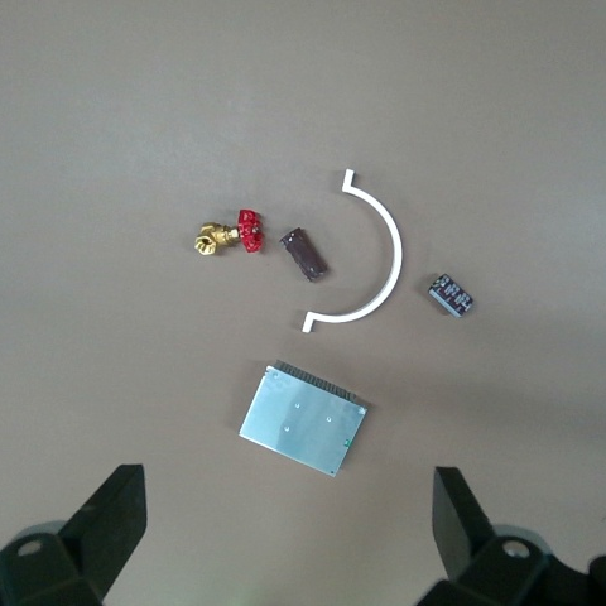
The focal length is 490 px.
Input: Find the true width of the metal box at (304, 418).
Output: 13.3 cm
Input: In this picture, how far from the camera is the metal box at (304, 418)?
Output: 59.4 cm
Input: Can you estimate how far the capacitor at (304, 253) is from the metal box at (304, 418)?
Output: 19.9 cm
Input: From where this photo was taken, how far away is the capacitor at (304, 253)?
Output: 57.7 cm
